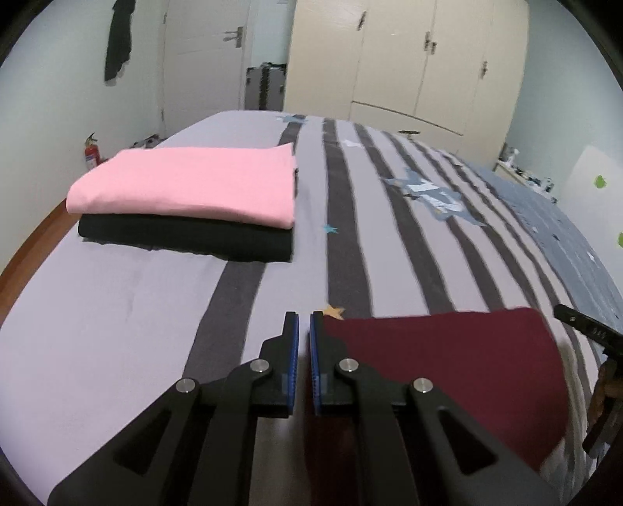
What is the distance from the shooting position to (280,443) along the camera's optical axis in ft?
0.368

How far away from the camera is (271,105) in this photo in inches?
50.05

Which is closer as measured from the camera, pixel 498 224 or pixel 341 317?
pixel 341 317

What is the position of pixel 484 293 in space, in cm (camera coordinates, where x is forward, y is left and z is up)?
(23.0, -22.0, -4.9)

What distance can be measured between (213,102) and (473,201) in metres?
1.975

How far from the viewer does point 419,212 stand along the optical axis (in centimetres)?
34.3

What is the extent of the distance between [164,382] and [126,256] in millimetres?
147

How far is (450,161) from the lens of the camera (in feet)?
2.074

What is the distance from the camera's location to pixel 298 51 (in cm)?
95.1

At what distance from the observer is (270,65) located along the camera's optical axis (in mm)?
1170

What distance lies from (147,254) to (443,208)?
45.2 centimetres

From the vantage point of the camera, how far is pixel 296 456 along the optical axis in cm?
10.7

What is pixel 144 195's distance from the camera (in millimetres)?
201

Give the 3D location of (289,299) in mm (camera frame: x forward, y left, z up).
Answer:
(196, 14, -38)

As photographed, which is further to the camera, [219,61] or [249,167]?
[219,61]

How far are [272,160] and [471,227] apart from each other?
0.344 m

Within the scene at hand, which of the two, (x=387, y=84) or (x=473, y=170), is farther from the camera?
(x=387, y=84)
